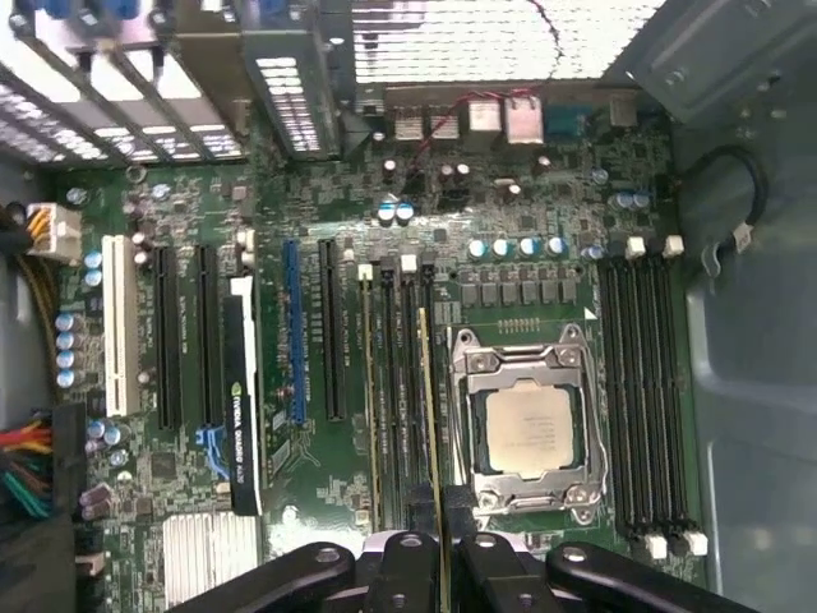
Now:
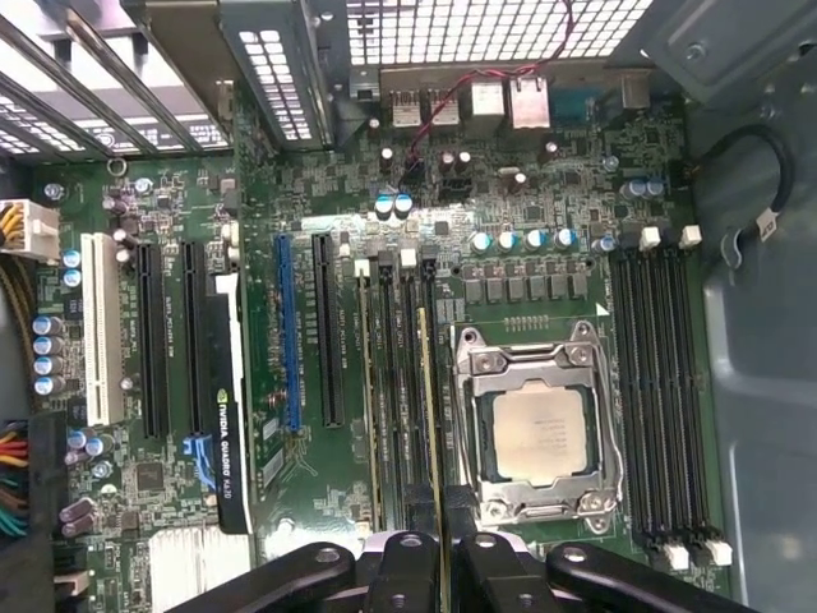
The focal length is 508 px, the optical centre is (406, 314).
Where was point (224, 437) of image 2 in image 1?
[237, 426]
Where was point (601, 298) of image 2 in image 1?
[589, 303]
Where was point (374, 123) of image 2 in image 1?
[378, 136]
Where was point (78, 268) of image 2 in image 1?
[99, 269]
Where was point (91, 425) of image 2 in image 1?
[109, 416]
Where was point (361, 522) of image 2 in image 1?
[361, 511]
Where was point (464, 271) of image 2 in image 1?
[460, 276]
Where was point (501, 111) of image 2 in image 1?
[497, 127]
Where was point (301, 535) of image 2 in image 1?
[304, 523]
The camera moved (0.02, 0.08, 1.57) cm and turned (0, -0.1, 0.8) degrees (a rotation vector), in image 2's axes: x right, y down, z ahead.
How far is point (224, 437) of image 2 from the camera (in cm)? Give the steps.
Same point in image 1: (237, 426)
Lens distortion: small
Without the rotation = (237, 426) rotated by (0, 0.1, -0.8) degrees = (240, 428)
Disparity in x = 240 − 224 = 16 px
Pixels from centre = 240 − 406 = -166 px
Depth = (focal length × move right − pixels from centre × move ahead) / disparity = (508 × 0.02 − (-166) × 1.57) / 16 = (10.16 − (-260.62)) / 16 = 270.78 / 16 = 16.9 cm
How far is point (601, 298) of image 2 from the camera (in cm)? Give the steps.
Same point in image 1: (589, 303)
Lens distortion: small
Without the rotation = (589, 303) rotated by (0, 0.1, -0.8) degrees = (590, 300)
Disparity in x = 590 − 601 = -11 px
Pixels from centre = 590 − 406 = 184 px
Depth = (focal length × move right − pixels from centre × move ahead) / disparity = (508 × 0.02 − 184 × 1.57) / (-11) = (10.16 − 288.88) / (-11) = -278.72 / (-11) = 25.3 cm
